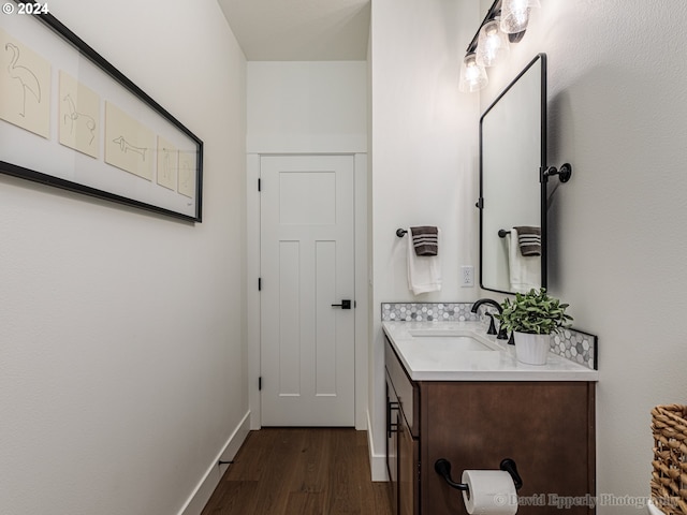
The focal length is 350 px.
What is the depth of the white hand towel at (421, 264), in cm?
197.6
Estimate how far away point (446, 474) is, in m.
1.082
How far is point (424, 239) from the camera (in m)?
1.932
